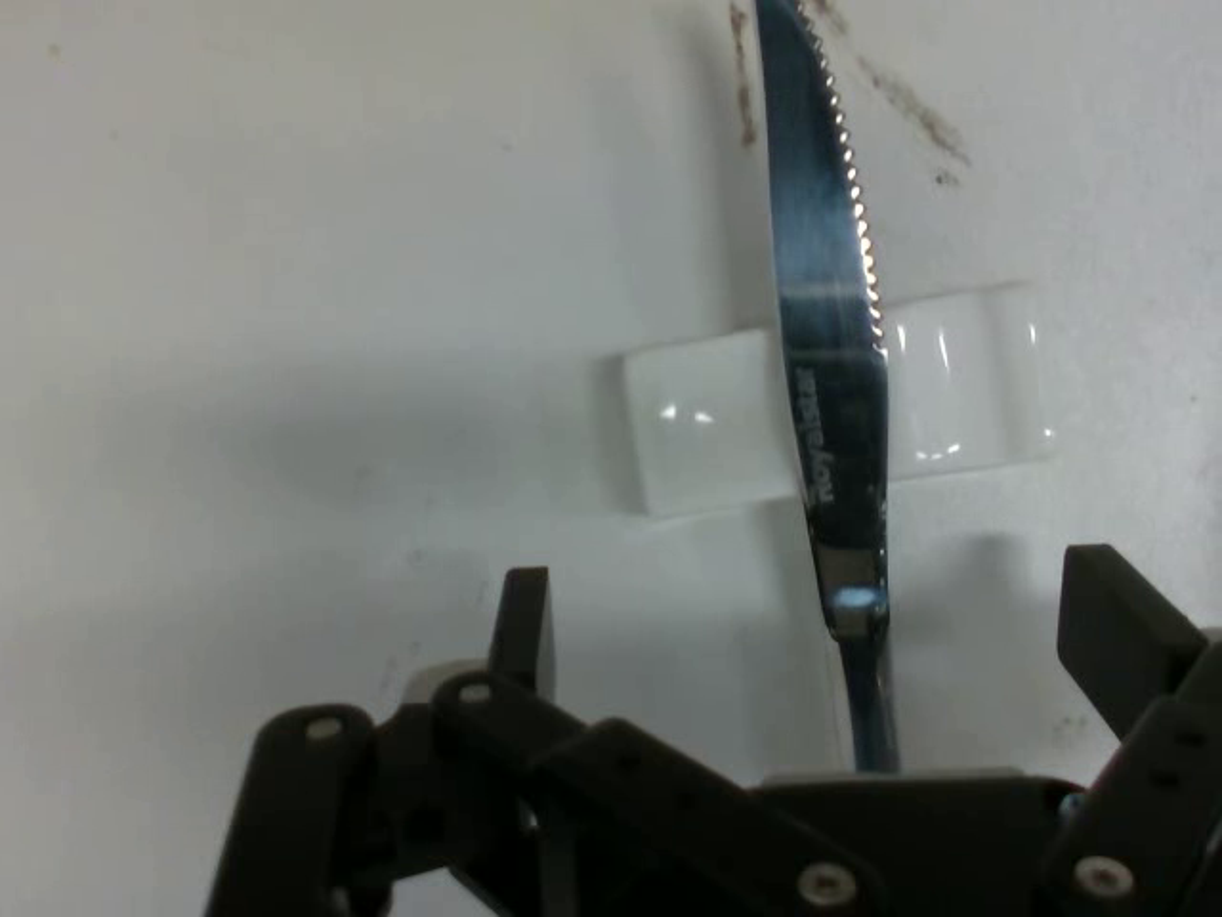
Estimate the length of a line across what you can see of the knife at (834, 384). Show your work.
True size ~ 1.7 cm
Edge pixels: (788, 390), (886, 379)
Size in the image = sqrt((886 - 788)**2 + (390 - 379)**2) = 99 px
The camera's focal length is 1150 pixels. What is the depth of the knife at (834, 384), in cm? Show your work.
Depth = focal length * true size / size in the image = 1150 * 1.7 / 99 = 19.7 cm
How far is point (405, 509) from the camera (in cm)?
23.3
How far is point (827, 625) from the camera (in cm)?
21.3
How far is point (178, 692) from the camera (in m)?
0.239
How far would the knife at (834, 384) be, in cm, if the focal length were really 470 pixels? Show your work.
Depth = focal length * true size / size in the image = 470 * 1.7 / 99 = 8.1 cm
